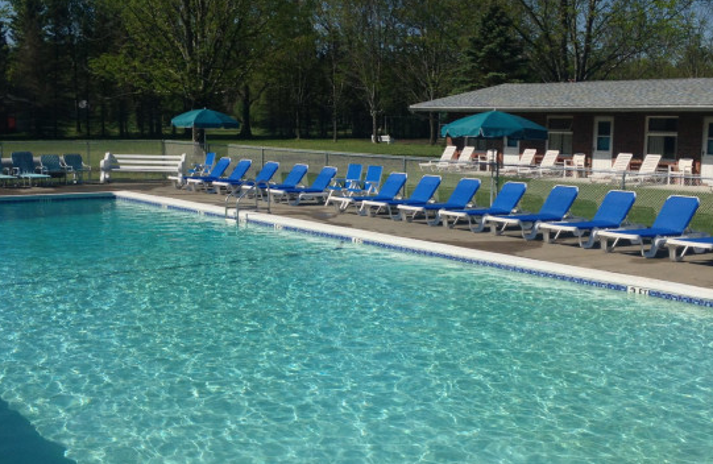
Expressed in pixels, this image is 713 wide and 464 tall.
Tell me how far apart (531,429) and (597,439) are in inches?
18.9

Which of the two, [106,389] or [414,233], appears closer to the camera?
[106,389]

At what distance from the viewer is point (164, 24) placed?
1256 inches

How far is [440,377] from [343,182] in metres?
12.0

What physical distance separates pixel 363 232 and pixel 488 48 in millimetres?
30494

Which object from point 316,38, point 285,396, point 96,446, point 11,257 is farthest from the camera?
point 316,38

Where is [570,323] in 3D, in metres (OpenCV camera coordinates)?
(2.37, 1.02, 9.41)

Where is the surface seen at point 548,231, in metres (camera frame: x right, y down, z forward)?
(3.21, -0.01, 14.20)

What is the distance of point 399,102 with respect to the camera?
2509 inches

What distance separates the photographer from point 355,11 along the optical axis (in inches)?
2228

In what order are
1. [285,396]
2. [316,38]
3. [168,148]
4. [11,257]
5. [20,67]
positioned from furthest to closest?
[316,38] > [20,67] > [168,148] > [11,257] > [285,396]

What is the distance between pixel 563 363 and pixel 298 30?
5547cm

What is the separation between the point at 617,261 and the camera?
39.6ft

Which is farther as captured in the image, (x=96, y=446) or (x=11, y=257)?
(x=11, y=257)

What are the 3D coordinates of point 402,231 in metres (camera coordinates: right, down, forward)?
(0.82, -0.01, 15.02)

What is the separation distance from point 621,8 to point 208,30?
758 inches

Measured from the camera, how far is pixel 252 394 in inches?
277

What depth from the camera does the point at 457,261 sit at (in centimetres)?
1280

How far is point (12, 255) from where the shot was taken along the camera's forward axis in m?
13.3

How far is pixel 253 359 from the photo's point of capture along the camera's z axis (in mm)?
7968

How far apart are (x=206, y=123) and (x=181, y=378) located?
16.0 meters

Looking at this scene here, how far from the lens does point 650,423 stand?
6.53m

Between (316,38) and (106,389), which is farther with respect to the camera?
(316,38)
